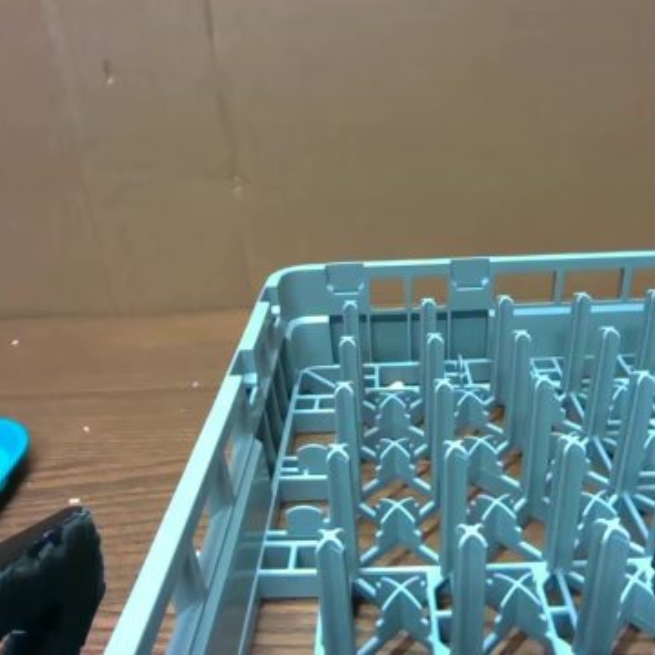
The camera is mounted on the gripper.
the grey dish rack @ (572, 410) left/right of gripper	right
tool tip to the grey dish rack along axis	301 mm
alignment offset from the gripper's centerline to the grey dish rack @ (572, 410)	141 mm to the right; 168 mm down
